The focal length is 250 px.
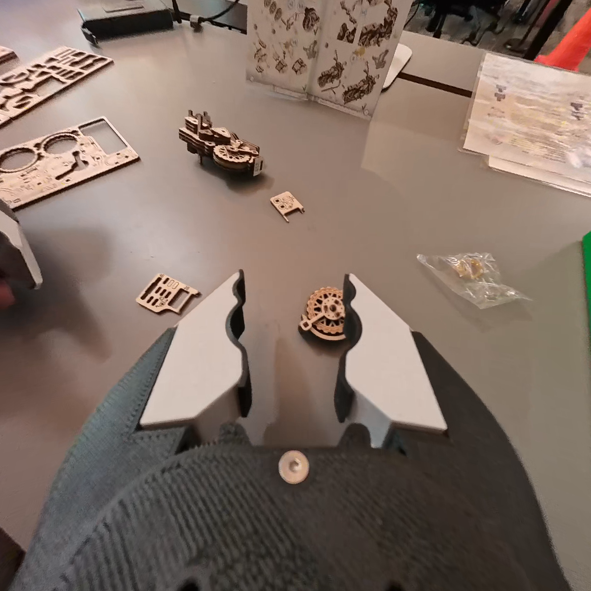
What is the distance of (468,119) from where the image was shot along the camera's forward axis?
1.032ft

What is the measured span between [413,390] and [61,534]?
8.1 centimetres

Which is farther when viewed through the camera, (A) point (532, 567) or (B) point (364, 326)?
(B) point (364, 326)

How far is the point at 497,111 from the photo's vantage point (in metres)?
0.326

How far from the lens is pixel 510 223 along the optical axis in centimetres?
23.5

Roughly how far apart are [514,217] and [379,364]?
0.264 meters

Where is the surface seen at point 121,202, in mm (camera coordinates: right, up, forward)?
(-164, 88, 233)

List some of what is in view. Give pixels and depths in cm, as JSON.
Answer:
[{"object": "instruction sheet stand", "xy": [319, 48], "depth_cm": 28.9}, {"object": "green board", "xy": [588, 271], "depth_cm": 20.5}, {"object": "partly built wooden model", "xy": [220, 147], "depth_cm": 23.9}]

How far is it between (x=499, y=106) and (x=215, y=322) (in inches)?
18.34

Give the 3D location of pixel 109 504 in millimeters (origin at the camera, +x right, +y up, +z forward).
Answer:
(-36, -40, 47)

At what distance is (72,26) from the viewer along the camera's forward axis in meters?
0.410

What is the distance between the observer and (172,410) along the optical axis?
64 mm

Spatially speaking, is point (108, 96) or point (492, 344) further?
point (108, 96)

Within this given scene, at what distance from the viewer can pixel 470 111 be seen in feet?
1.059

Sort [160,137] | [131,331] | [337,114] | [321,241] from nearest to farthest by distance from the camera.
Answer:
[131,331] < [321,241] < [160,137] < [337,114]

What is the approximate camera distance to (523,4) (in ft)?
7.792

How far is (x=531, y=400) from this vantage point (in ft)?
0.532

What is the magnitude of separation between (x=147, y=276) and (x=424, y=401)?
0.205m
